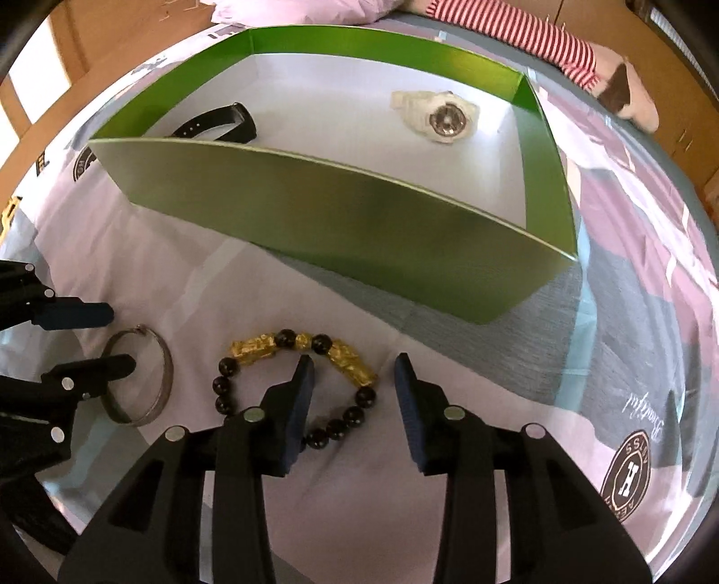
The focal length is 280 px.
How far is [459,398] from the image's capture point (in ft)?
0.381

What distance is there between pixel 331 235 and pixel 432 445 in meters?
0.085

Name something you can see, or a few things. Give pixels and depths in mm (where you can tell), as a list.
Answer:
- black watch (215, 121): 177 mm
- white watch (443, 117): 167 mm
- green box (359, 224): 96 mm
- black-and-gold bead bracelet (346, 359)
- striped cloth (516, 35)
- bangle (162, 373)

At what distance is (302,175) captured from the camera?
82 mm

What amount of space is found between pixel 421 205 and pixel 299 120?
17.6 centimetres

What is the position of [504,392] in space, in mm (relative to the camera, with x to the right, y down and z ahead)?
(74, 50, 116)

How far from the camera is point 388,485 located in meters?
0.100

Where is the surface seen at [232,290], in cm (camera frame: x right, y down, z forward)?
(-6.4, -0.1, 13.4)

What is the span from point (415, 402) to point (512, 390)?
0.067 m

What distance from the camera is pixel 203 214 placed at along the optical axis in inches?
5.25

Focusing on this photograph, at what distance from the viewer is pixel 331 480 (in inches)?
3.94

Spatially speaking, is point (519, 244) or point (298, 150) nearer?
point (519, 244)

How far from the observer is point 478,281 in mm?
99

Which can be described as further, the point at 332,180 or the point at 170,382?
the point at 170,382

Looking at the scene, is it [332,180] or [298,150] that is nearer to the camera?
[332,180]

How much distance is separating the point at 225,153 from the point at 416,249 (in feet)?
0.254

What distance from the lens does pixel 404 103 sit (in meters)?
0.184

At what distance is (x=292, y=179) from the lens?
0.086 metres
